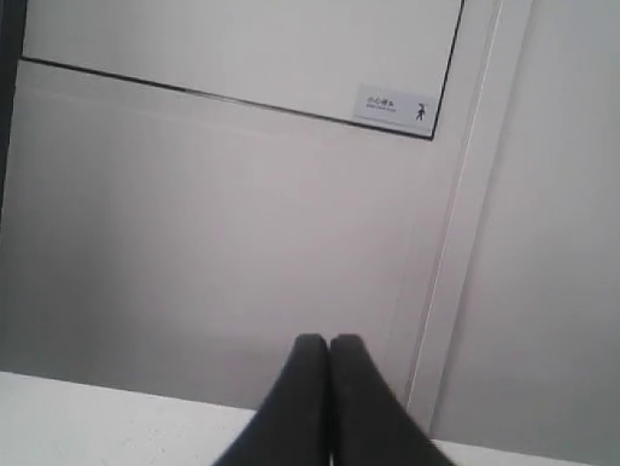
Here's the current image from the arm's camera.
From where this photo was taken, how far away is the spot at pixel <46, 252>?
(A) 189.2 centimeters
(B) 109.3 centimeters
(B) 109.3 centimeters
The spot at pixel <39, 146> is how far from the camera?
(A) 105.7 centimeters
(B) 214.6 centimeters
(A) 105.7 centimeters
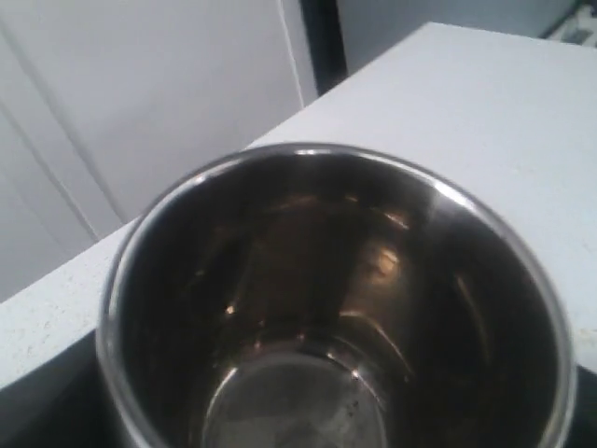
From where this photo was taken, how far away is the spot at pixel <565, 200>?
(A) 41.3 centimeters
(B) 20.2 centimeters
(A) 41.3 centimeters
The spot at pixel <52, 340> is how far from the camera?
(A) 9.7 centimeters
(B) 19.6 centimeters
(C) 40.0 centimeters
(C) 40.0 centimeters
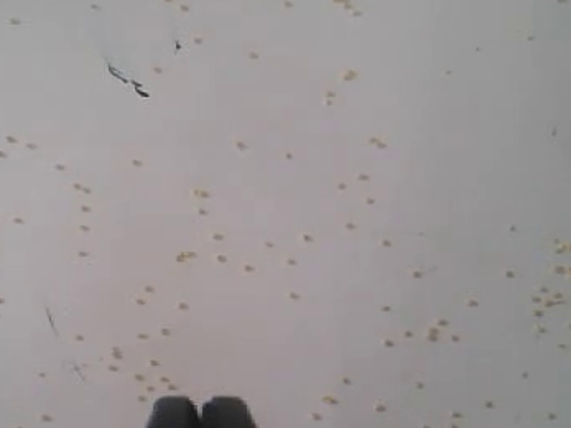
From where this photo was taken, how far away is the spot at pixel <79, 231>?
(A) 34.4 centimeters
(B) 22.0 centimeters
(B) 22.0 centimeters
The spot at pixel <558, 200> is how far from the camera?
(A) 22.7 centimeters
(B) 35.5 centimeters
(A) 22.7 centimeters
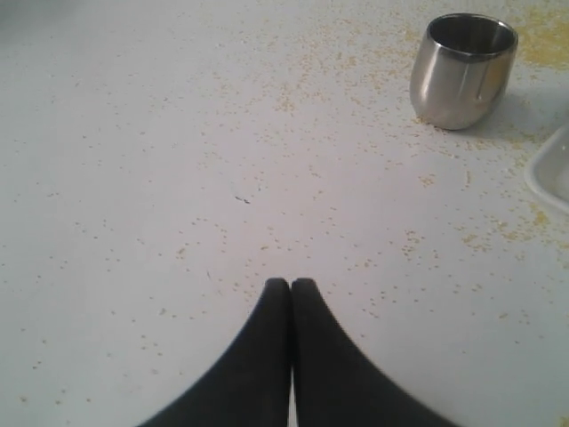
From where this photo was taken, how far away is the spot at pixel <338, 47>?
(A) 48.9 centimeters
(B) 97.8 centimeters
(A) 48.9 centimeters
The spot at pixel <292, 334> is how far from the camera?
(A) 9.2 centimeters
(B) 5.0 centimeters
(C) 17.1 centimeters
(A) 9.2 centimeters
